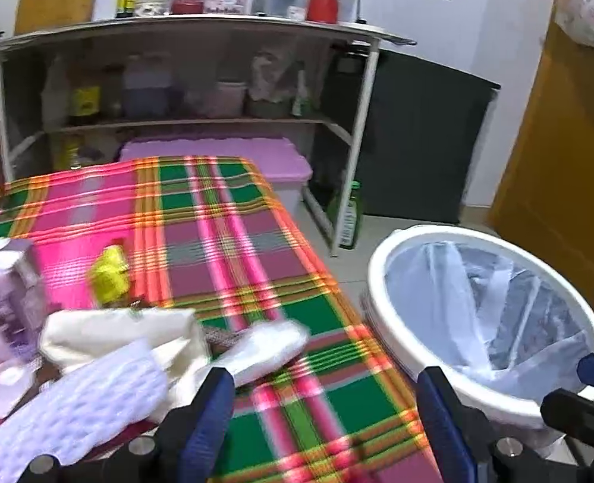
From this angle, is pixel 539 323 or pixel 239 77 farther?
pixel 239 77

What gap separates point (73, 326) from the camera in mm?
160

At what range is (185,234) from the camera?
32.0cm

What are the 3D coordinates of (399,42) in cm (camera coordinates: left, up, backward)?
(-26.0, 53.9, -85.0)

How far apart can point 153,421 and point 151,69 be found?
3.681 ft

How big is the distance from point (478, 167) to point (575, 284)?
0.662 m

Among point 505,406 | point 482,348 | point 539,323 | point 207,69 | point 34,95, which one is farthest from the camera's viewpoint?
point 207,69

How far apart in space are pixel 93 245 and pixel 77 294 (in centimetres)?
6.6

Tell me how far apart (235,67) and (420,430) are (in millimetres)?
1276

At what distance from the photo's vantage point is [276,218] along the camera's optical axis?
0.361 meters

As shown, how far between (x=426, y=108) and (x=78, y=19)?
1.283 metres

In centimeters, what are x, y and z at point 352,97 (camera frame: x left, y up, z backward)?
(-18.0, 48.7, -115.8)

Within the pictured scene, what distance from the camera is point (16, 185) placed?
36.5 centimetres

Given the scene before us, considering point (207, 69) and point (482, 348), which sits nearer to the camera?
point (482, 348)

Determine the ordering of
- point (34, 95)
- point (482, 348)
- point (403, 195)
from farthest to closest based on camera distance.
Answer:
1. point (403, 195)
2. point (34, 95)
3. point (482, 348)

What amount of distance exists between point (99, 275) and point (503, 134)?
1.645 meters

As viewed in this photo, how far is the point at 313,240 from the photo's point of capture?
127.1 centimetres

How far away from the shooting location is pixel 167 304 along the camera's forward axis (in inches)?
9.60

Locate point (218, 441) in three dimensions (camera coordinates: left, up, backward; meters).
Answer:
(0.024, -0.058, -0.094)

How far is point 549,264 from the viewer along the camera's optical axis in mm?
1216

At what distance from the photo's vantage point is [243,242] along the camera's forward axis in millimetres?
319

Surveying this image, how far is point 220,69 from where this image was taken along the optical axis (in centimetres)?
117.6

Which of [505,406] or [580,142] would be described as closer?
[505,406]
